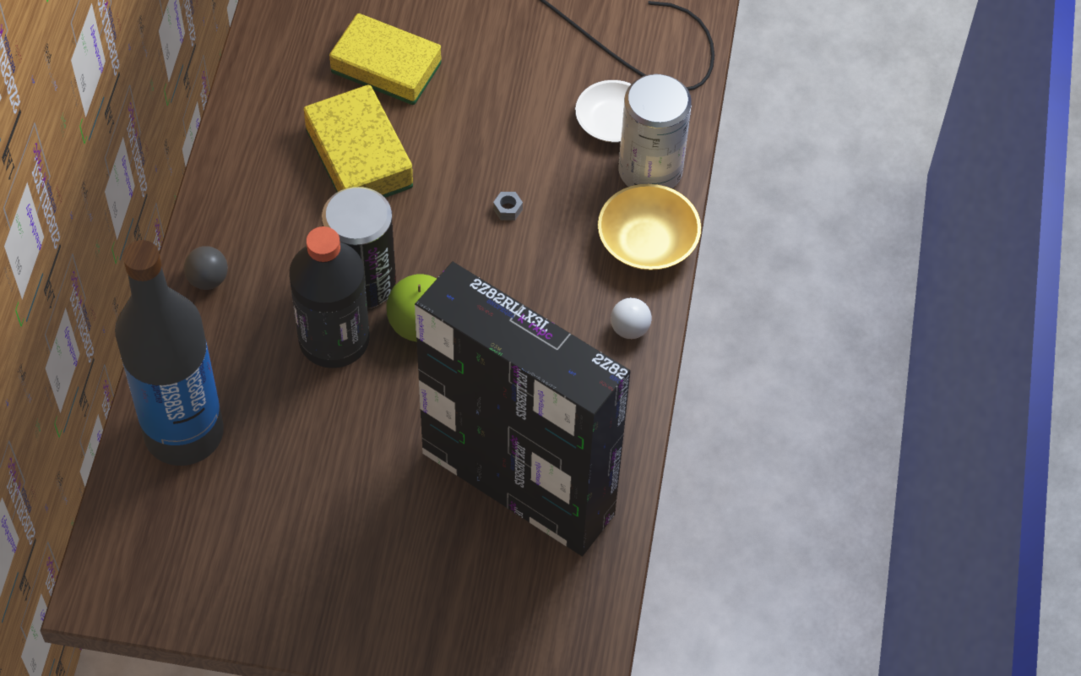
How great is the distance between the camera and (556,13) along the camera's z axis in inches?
93.54

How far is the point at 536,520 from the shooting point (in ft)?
6.704

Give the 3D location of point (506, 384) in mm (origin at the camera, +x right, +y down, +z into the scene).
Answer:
(-29, 40, 1874)

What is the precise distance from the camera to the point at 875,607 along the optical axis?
2915 mm

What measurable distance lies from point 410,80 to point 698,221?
339mm

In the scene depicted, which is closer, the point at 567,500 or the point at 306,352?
the point at 567,500

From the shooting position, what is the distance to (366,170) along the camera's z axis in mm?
2217

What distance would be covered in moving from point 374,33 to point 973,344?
730 mm

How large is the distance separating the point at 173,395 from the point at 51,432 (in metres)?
0.645

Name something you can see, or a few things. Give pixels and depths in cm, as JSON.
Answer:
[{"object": "ball", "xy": [205, 268], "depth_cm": 215.2}, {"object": "bottle", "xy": [167, 363], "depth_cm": 192.6}]

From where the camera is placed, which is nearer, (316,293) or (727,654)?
(316,293)

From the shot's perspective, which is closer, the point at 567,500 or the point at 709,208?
the point at 567,500

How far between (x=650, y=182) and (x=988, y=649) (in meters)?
0.584

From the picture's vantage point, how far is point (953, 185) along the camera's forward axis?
2.890m

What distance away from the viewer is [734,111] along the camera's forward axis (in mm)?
3336

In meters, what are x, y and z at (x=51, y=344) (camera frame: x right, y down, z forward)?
(-0.556, 0.007, 2.514)

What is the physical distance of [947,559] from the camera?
7.705 ft

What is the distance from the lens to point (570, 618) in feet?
6.591
